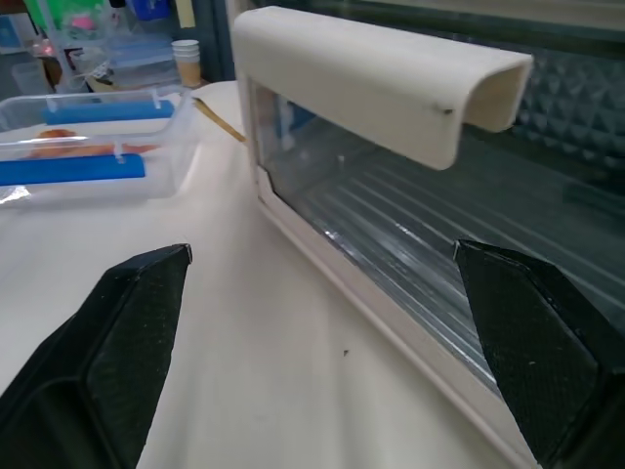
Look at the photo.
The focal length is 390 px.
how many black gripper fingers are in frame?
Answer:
Two.
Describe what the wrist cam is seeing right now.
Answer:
Two black gripper fingers are over a white surface, facing a cream-framed unit with a clear side panel, a ridged floor and a curved cream lip. A clear plastic container with blue strips sits off to the left. The background is blurry, with some paper-style cups and other clutter.
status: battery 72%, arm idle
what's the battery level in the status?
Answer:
The battery is at 72%.
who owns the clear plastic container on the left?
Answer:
Can't tell from the photo.
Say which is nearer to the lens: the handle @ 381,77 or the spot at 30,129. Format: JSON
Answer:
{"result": "handle @ 381,77"}
